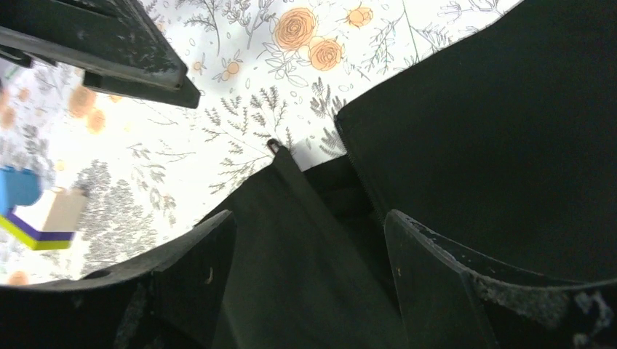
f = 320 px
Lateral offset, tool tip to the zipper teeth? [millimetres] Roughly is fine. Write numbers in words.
Twenty millimetres to the right.
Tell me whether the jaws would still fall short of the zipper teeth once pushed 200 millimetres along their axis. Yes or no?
No.
